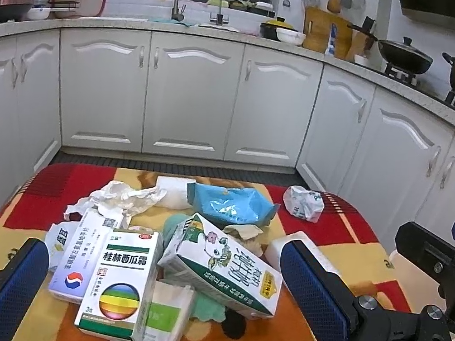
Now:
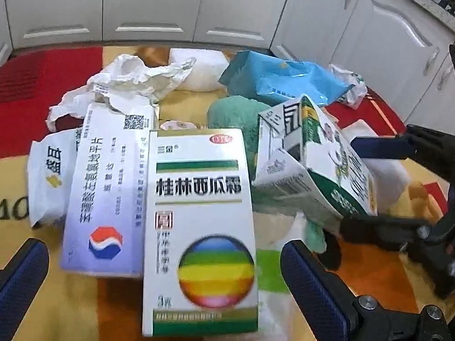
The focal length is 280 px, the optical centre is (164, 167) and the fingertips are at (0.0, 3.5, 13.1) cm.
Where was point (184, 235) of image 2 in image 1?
[109, 281]
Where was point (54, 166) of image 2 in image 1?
[61, 240]
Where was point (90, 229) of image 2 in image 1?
[68, 272]
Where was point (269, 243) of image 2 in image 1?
[166, 301]
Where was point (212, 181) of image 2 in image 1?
[132, 257]
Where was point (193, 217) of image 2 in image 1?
[116, 273]
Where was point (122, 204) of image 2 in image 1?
[88, 263]
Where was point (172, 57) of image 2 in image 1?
[158, 183]
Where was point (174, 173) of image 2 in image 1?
[114, 250]
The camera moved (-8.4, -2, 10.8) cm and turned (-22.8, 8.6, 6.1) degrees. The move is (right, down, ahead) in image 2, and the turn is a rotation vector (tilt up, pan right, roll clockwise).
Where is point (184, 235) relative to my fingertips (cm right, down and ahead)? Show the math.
In image 1: (109, 281)
Lens distortion: noticeable, but triangulation still works here
Corrected for the turn = (109, 281) rotated by (22.8, -8.6, -6.1) degrees = (76, 173)
Parallax in x = 76 - 184 = -108 px
Pixels from centre = 76 - 164 = -88 px
Depth = (focal length * move right - pixels from centre * move ahead) / parallax = (280 * (-8.4) - (-88) * 10.8) / (-108) = (-2352 - (-950.4)) / (-108) = -1401.6 / (-108) = 13.0 cm
Right of the camera = (x - centre x) * depth / focal length = (184 - 164) * 13.0 / 280 = 0.9 cm
Down from the camera = (y - centre y) * depth / focal length = (235 - 167) * 13.0 / 280 = 3.2 cm
From the fingertips = (right, down, depth) - fingertips = (0.9, 3.2, 13.0) - (0.0, 3.5, 13.1) = (0.9, -0.3, -0.1) cm
Would closing now pinch that exact spot? yes
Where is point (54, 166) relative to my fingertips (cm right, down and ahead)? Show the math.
In image 1: (61, 240)
Lens distortion: too large to triangulate
Estimated depth ≈ 17.9 cm
Right of the camera ≈ -7.4 cm
Down from the camera ≈ -0.1 cm
From the fingertips = (right, down, depth) - fingertips = (-7.4, -0.1, 17.9) - (0.0, 3.5, 13.1) = (-7.4, -3.6, 4.8) cm
Would closing now pinch that exact spot? no
